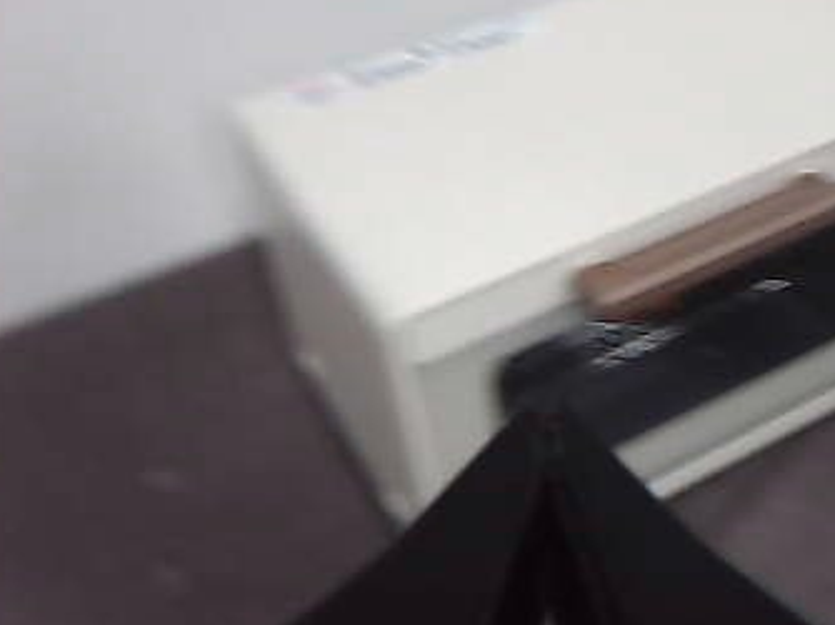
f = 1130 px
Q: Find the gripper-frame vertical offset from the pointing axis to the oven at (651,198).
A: Shift 95mm down.
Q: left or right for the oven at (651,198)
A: Looks like right.
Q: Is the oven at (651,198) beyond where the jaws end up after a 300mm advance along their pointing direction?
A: yes
